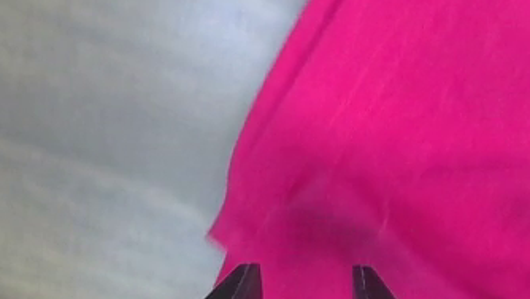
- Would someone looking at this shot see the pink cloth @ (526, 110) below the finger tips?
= no
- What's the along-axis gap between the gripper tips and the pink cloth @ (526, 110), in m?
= 0.050
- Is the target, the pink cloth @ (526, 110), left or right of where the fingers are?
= right
